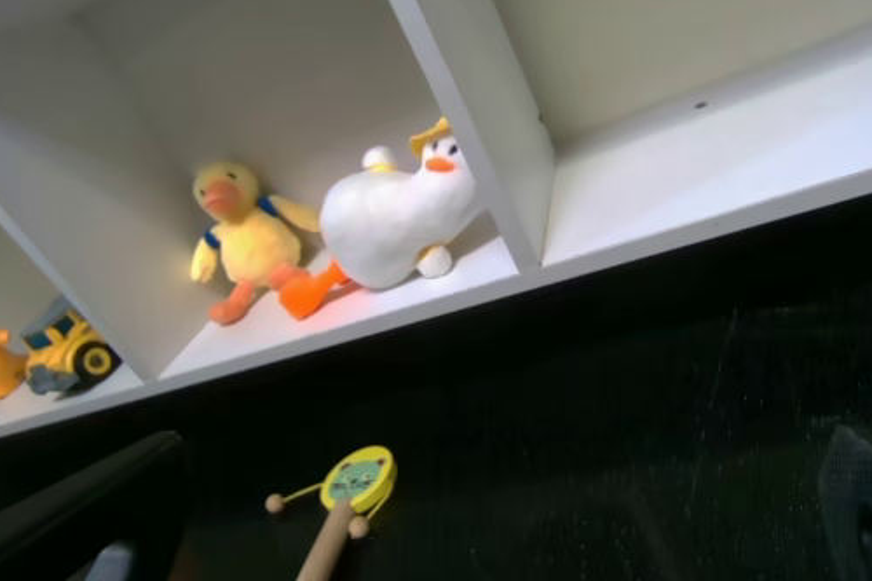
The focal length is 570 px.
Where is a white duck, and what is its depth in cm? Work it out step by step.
Location: (395, 213)
Edge pixels: (350, 177), (395, 283)
Size in pixels = √((395 - 350)² + (283 - 177)²) = 115 px
Physical size ≈ 7.3 cm
Distance from the camera = focal length · physical size / size in pixels = 570 · 7.3 / 115 = 36.2 cm
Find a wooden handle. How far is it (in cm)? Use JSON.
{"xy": [330, 543], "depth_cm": 31.8}
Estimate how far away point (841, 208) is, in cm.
37.8
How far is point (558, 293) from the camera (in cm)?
45.0
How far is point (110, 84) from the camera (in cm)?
47.0
